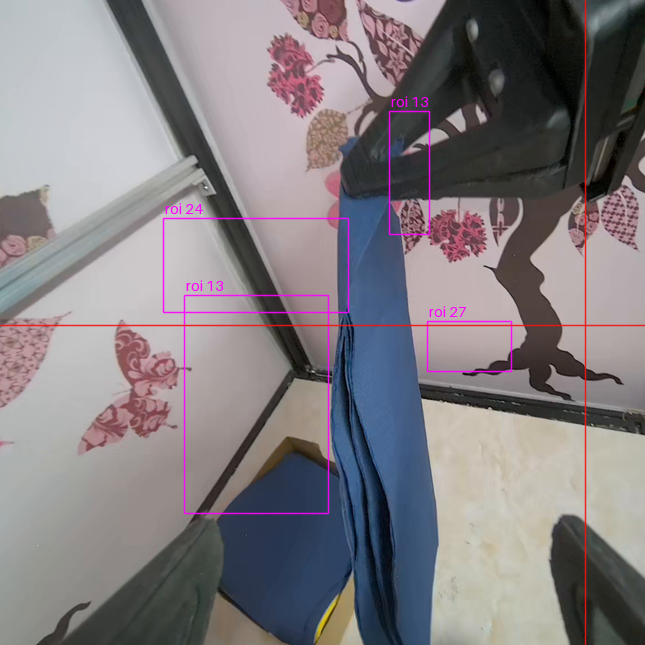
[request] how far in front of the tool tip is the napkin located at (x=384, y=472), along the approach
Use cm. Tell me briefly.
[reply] The napkin located at (x=384, y=472): 4.6 cm.
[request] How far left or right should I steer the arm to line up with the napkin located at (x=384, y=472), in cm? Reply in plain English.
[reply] 0.2 cm to the right to line up with the napkin located at (x=384, y=472).
